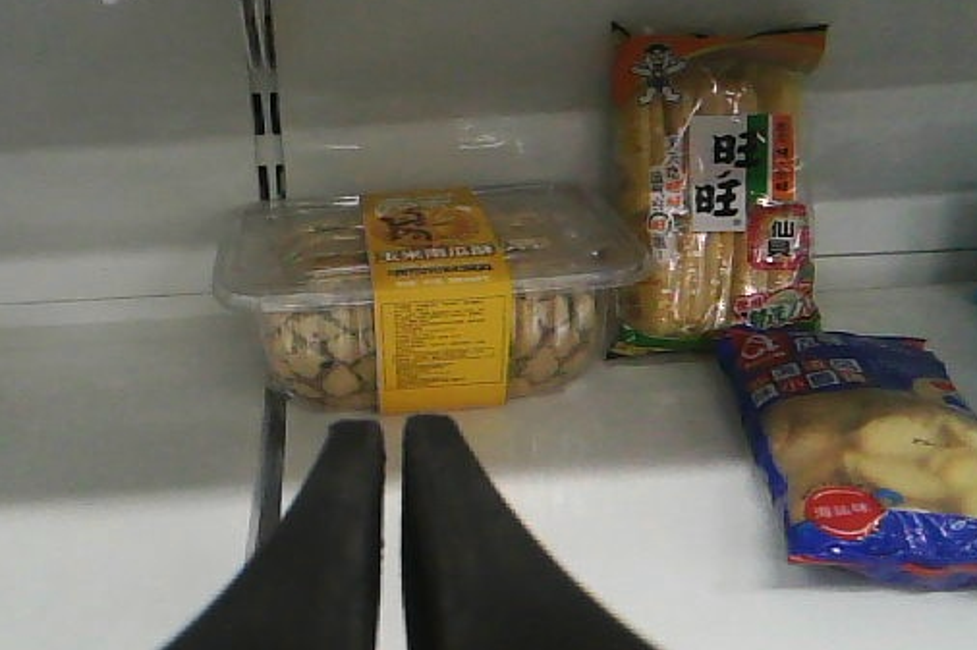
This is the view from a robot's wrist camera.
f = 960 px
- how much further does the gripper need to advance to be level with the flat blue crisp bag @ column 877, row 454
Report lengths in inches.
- The flat blue crisp bag @ column 877, row 454 is 10.4 inches ahead.
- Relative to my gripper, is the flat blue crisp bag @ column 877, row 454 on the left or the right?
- Hmm, right.
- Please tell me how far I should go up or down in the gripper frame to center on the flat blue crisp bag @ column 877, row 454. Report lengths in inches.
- The TCP, moving up or down in the gripper's own frame to center on the flat blue crisp bag @ column 877, row 454, needs to go 6.6 inches down.
